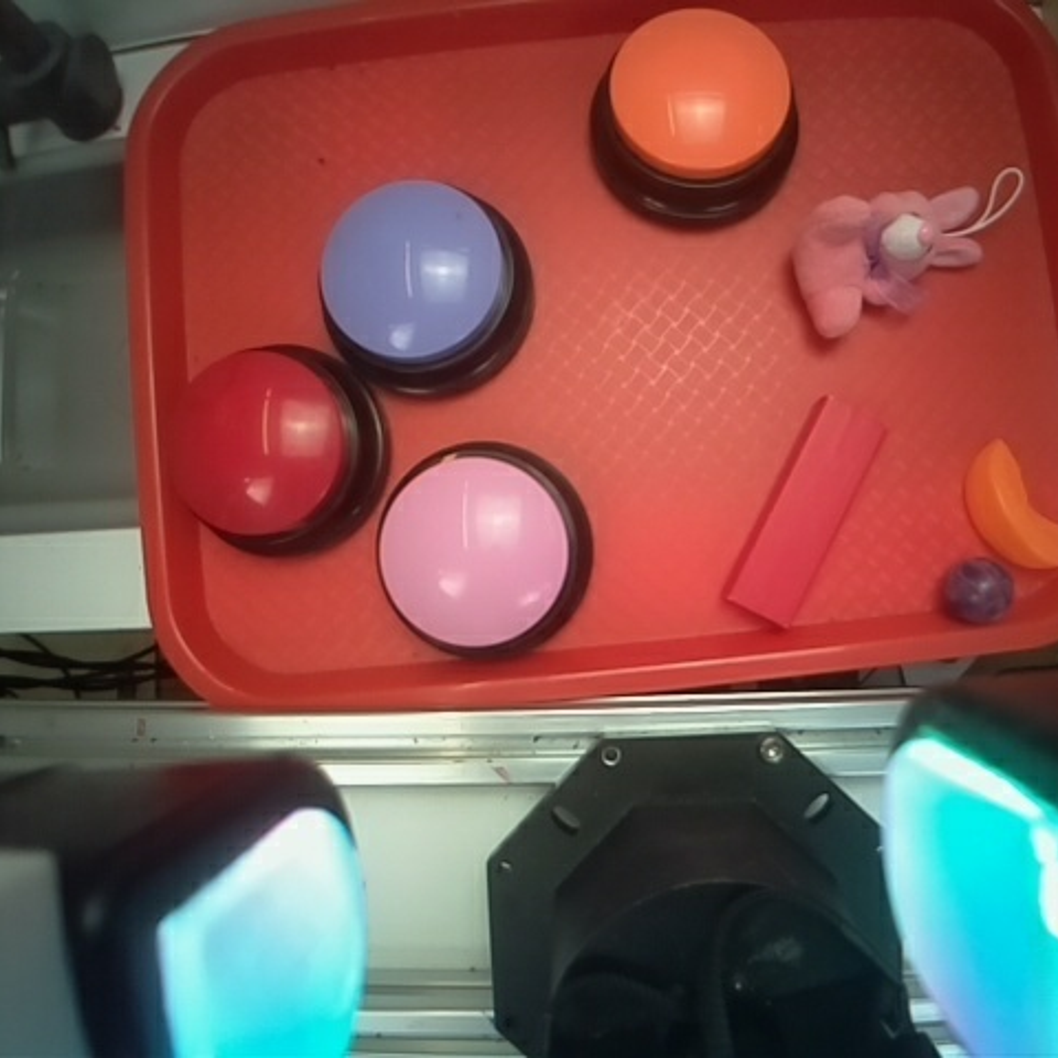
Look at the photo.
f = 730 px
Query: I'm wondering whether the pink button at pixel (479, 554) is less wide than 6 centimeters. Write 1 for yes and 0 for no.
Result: 0
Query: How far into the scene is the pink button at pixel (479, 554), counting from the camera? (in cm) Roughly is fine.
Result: 27 centimeters
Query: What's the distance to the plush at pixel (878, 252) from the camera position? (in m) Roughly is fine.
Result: 0.28 meters
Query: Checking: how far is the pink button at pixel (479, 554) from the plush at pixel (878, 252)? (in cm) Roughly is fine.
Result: 19 centimeters
